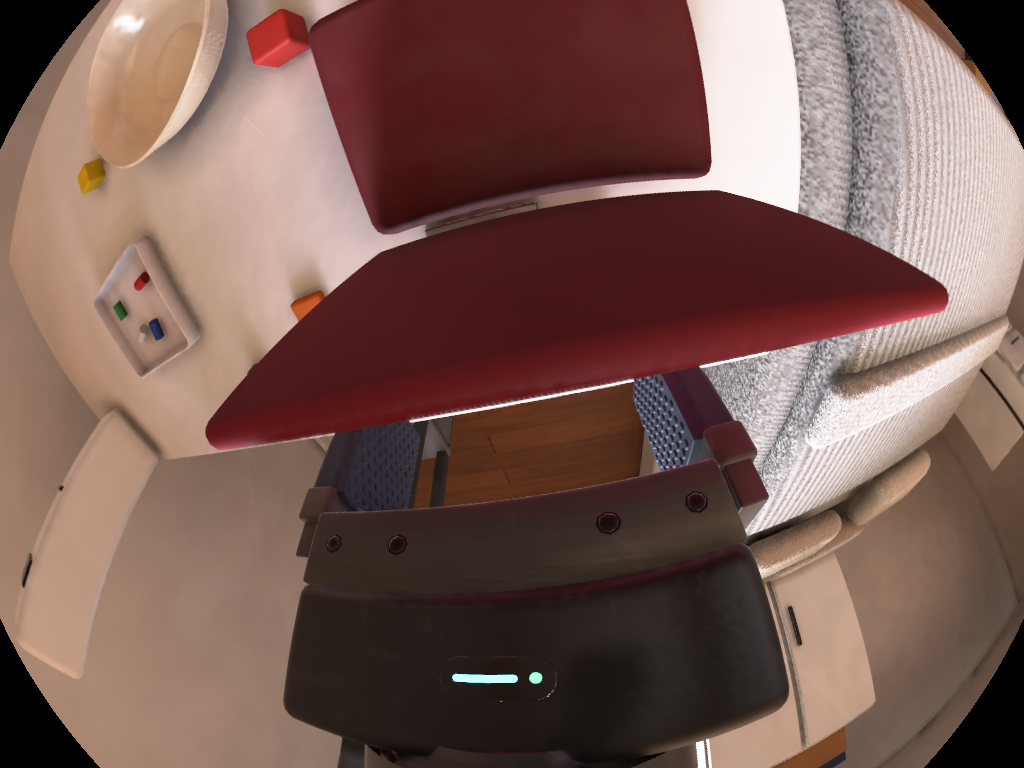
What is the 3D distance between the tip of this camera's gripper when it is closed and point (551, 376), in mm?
90

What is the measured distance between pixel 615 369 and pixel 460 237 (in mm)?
101

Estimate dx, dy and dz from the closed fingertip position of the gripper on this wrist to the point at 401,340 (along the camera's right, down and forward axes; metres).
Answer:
(-0.019, -0.009, -0.078)

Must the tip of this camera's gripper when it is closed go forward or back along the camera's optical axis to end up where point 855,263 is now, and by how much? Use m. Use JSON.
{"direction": "back", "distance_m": 0.088}

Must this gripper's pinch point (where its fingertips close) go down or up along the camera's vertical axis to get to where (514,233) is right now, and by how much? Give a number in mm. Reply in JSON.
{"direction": "up", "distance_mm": 51}

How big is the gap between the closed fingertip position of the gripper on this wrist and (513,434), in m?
1.404

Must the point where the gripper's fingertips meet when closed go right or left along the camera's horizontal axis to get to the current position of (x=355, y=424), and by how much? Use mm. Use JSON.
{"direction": "left", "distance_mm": 24}

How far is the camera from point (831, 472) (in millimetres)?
645

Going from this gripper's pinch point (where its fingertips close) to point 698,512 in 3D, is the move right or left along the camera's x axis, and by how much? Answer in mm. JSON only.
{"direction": "right", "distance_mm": 34}

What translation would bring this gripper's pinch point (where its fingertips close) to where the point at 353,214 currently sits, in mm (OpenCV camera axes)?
(-102, -111, 51)

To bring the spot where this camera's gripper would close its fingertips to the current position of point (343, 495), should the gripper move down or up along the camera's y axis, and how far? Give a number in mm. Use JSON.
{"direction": "down", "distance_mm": 31}

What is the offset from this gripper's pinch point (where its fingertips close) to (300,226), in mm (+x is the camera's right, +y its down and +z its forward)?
(-145, -109, 51)

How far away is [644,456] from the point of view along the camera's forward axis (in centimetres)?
148.9

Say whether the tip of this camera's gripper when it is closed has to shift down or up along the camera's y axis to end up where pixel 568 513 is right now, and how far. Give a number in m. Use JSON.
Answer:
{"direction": "down", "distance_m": 0.023}

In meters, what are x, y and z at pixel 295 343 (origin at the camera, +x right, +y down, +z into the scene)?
(-0.053, -0.010, 0.071)

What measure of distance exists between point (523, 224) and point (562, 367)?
0.299ft

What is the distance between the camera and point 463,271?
0.078m

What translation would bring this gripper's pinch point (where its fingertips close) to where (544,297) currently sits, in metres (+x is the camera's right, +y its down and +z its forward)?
(0.005, -0.016, -0.077)

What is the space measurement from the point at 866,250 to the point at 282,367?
145 mm

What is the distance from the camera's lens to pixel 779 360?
51.9cm
